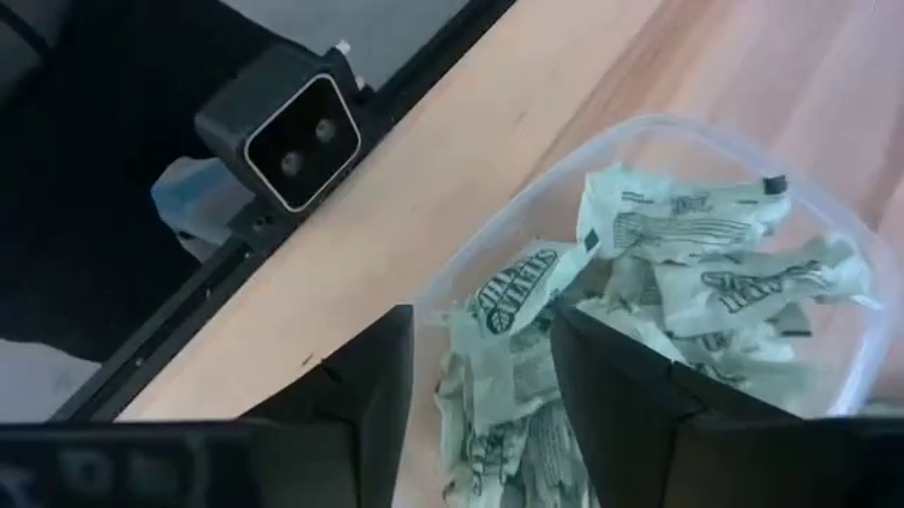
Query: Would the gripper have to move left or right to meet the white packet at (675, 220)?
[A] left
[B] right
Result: B
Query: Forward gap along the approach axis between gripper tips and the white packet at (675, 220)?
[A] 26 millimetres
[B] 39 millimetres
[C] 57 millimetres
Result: B
